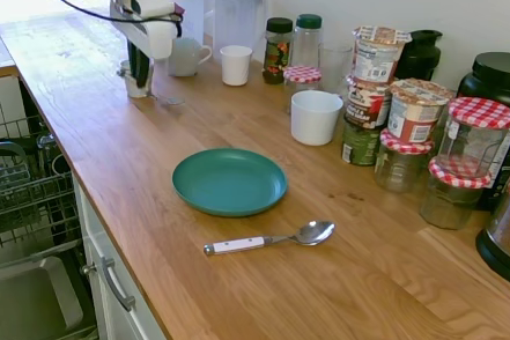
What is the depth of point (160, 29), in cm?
77.9
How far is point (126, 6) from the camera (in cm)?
79.1
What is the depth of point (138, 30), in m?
0.83
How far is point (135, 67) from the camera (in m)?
0.92
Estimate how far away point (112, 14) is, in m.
0.91
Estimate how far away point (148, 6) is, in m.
0.76
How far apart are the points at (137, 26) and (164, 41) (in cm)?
7.8
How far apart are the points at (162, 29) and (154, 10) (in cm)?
3.4
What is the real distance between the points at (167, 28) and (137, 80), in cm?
17.7
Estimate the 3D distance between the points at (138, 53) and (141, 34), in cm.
6.5
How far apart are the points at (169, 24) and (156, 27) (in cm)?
2.5
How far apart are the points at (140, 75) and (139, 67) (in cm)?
1.9
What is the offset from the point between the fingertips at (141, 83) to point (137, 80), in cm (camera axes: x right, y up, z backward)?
-0.9, 0.6, 0.6
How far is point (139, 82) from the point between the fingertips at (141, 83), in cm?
2.1
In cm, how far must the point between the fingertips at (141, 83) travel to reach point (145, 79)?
2.3
